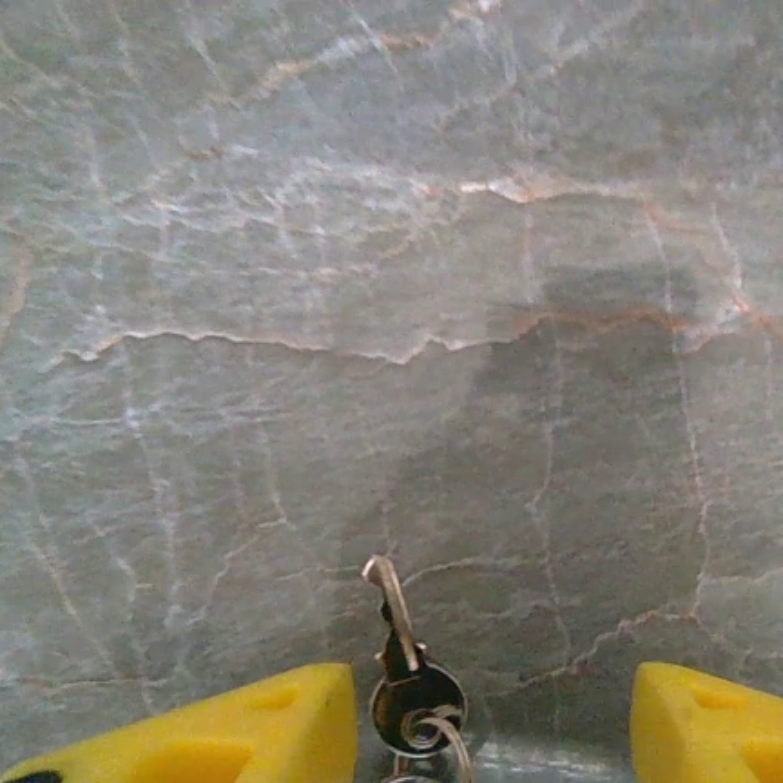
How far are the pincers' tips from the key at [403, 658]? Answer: 18 millimetres
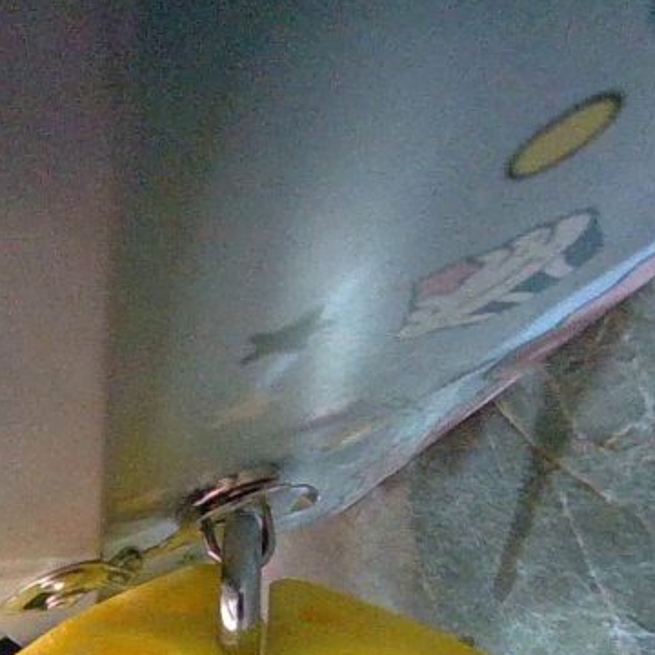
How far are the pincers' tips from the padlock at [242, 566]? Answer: 14 millimetres
